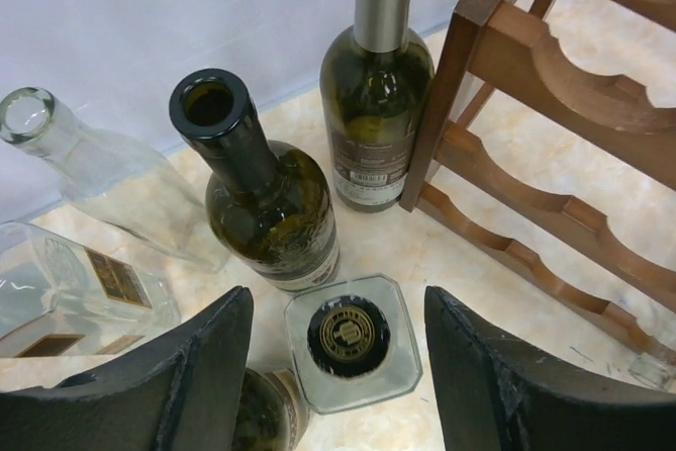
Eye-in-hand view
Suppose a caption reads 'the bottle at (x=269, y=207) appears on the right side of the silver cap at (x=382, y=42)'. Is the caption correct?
No.

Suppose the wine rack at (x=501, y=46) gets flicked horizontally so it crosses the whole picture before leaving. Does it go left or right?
Left.

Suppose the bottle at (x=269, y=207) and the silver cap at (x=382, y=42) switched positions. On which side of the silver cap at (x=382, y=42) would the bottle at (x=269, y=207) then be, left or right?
Right.

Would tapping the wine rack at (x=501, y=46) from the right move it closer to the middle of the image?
Yes.

